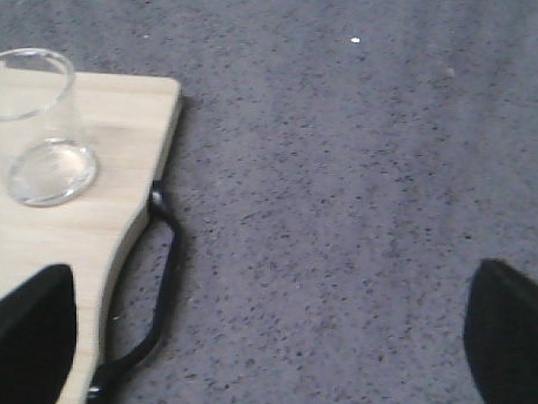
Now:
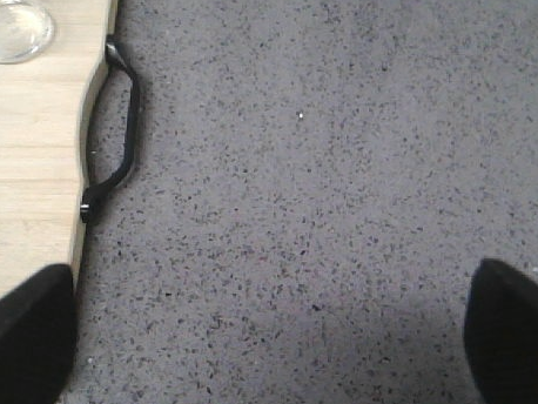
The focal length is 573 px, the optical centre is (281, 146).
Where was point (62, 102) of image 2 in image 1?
[90, 253]
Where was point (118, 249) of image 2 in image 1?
out of view
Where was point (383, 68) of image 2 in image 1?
[466, 236]
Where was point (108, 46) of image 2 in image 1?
[153, 193]
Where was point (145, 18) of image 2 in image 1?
[196, 166]
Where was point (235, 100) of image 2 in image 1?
[290, 262]
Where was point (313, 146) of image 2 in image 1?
[384, 327]
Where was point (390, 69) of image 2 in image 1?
[475, 237]
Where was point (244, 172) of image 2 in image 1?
[298, 355]
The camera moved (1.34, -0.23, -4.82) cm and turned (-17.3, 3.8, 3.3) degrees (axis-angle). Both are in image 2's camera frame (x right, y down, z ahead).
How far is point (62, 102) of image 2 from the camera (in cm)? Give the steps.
Match in image 1: (90, 253)
Lens distortion: small
Corrected for the turn = (90, 253) rotated by (17.3, -3.8, -3.3) degrees = (51, 91)
Disparity in x = 51 - 62 = -11 px
Pixels from centre = 51 - 281 = -230 px
Depth = (focal length * move right - pixels from centre * move ahead) / disparity = (573 * 1.34 - (-230) * (-4.82)) / (-11) = (767.82 - 1108.6) / (-11) = -340.78 / (-11) = 31.0 cm
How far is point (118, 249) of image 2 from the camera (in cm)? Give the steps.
Match in image 1: out of view, so can't triangulate
Estimated depth ≈ 28.9 cm
